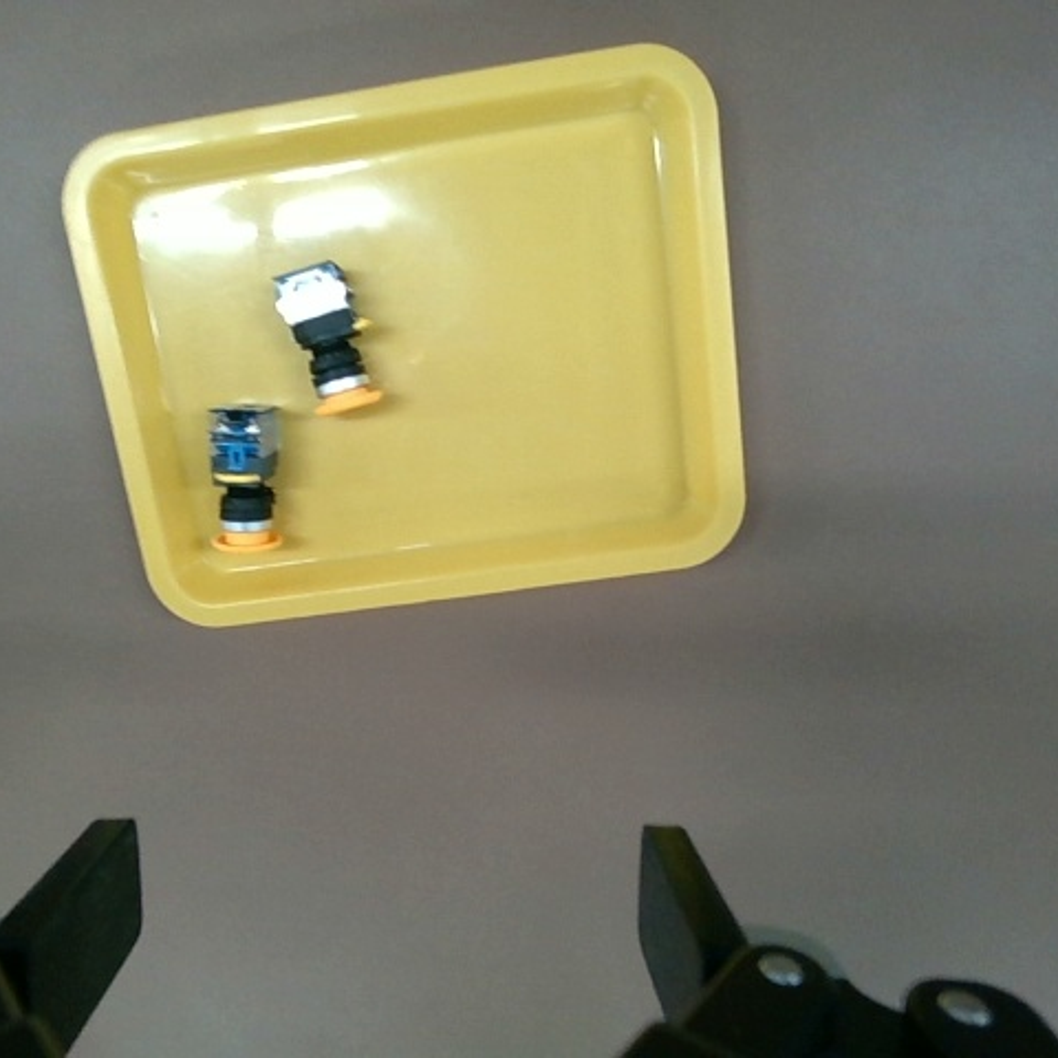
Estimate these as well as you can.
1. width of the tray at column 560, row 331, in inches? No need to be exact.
Roughly 13 inches.
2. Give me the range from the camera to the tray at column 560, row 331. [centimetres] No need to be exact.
47 centimetres.
